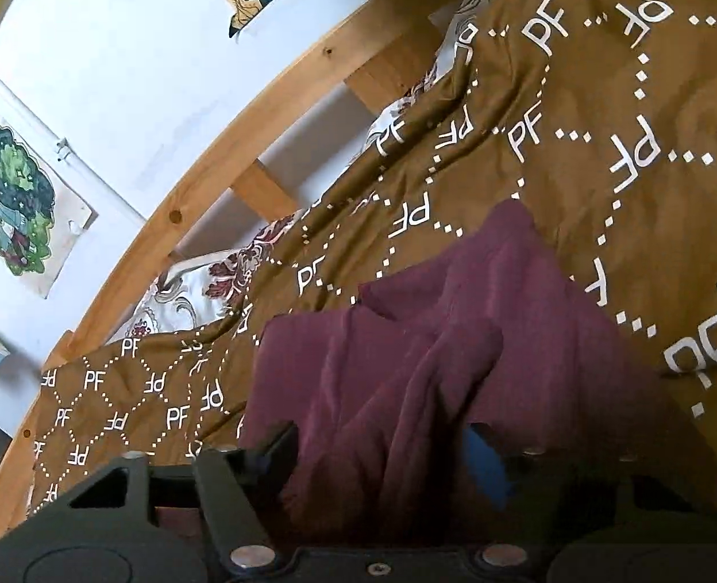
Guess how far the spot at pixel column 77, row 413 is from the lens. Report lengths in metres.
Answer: 0.457m.
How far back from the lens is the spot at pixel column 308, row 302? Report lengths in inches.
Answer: 12.4in.
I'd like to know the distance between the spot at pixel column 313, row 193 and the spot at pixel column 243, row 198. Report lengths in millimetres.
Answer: 88mm.
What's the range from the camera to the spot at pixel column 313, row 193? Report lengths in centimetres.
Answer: 52.7cm.
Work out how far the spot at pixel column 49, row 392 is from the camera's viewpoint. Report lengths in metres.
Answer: 0.484m.
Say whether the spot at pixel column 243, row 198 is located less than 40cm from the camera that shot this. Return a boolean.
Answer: False
